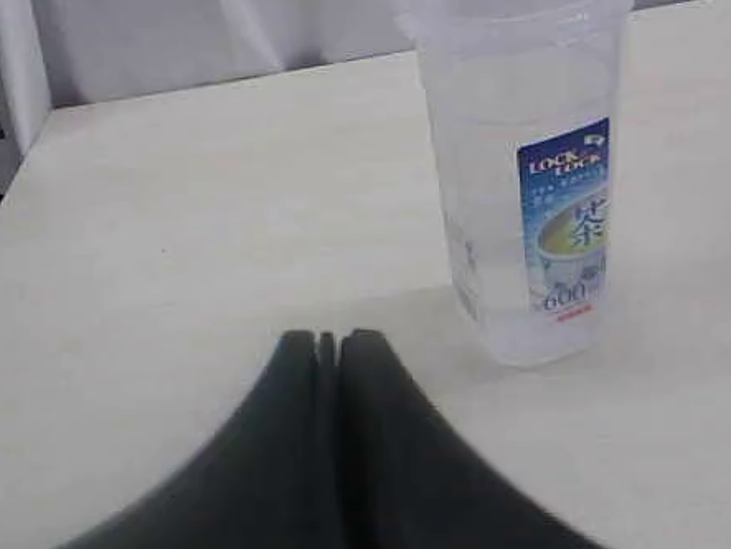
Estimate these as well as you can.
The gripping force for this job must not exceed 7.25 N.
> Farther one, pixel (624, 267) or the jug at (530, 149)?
Pixel (624, 267)
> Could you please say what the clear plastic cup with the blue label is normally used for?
Holding drinks.
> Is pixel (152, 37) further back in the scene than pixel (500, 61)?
Yes
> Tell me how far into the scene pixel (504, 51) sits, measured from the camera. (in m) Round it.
0.27 meters
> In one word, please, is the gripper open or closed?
Closed.
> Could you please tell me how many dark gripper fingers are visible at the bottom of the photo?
There are two dark gripper fingers visible.
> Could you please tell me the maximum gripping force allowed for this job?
The maximum gripping force allowed is 7.25 N.
